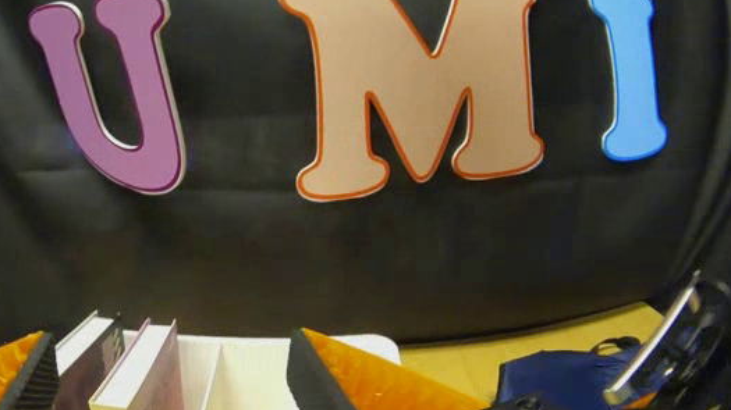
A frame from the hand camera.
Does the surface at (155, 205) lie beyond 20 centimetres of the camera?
Yes
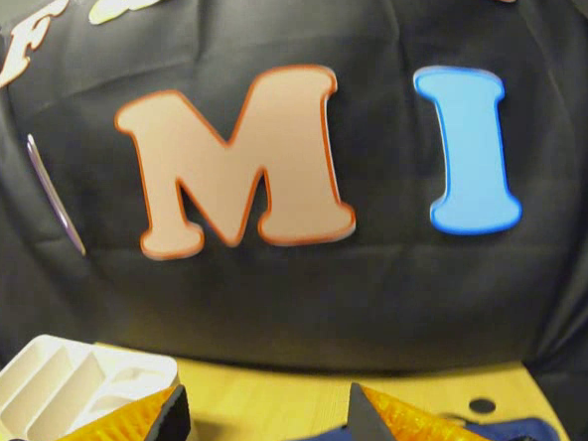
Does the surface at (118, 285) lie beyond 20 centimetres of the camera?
Yes
